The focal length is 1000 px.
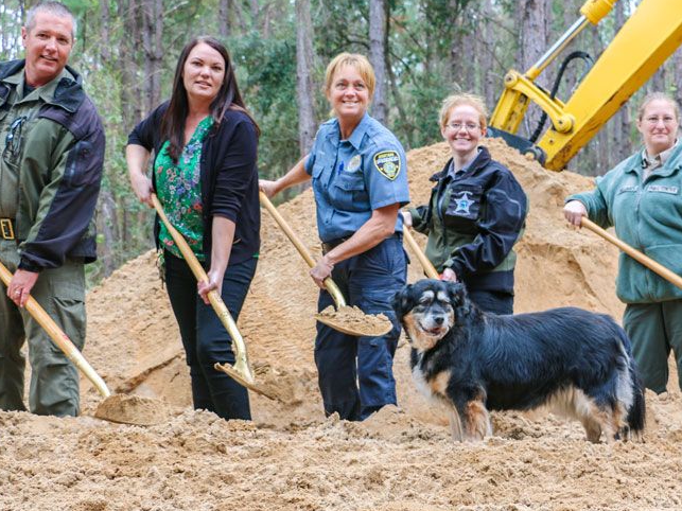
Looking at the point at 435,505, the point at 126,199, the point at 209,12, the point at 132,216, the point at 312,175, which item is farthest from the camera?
the point at 209,12

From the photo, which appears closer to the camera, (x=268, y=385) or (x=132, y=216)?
(x=268, y=385)

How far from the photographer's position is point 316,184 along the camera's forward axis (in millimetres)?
5273

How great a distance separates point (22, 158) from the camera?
480 cm

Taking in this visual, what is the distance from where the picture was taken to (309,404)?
654 cm

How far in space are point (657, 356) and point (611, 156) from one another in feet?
82.0

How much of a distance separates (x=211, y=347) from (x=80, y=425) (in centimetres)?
70

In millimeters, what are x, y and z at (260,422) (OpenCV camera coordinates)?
(-509, 1060, 6387)

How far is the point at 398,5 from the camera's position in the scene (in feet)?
70.1

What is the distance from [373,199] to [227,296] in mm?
864

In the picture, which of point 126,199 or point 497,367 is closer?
point 497,367

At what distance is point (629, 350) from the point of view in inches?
188

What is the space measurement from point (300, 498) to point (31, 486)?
1069mm

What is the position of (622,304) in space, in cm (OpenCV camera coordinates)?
(225, 40, 791)

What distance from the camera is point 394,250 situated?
514cm

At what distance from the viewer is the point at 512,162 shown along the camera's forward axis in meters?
8.56

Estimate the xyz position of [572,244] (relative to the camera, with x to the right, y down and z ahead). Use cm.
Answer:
(190, -9, 814)

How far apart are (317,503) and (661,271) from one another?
256cm

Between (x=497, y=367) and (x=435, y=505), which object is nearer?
(x=435, y=505)

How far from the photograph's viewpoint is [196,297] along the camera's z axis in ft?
16.6

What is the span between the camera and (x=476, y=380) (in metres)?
4.59

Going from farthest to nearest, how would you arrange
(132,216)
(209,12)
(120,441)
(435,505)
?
1. (209,12)
2. (132,216)
3. (120,441)
4. (435,505)

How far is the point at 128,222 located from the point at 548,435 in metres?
18.2
